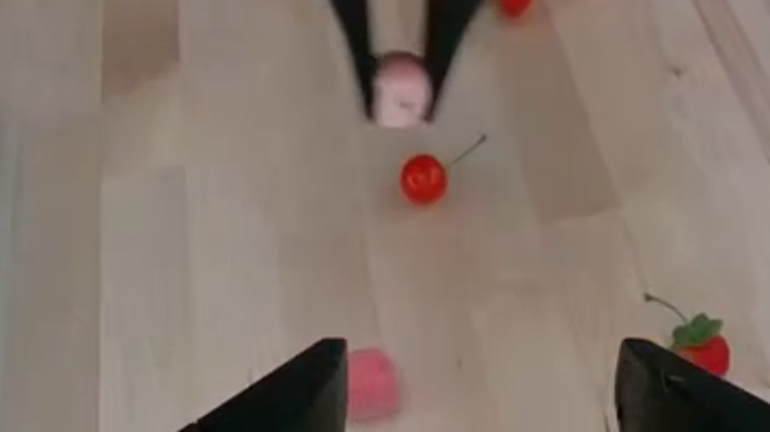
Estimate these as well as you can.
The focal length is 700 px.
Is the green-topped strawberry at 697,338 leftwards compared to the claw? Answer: No.
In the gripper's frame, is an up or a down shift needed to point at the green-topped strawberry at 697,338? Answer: down
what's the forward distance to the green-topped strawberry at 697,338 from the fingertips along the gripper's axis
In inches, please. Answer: 8.3
